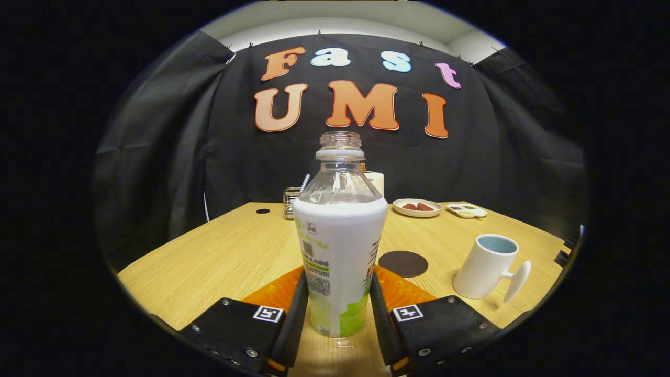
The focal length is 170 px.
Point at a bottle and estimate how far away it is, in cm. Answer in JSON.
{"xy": [339, 246], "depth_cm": 8.8}
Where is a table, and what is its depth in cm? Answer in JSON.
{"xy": [220, 256], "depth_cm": 25.0}
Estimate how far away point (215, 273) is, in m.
0.198
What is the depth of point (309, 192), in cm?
9.4
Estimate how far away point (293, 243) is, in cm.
34.6
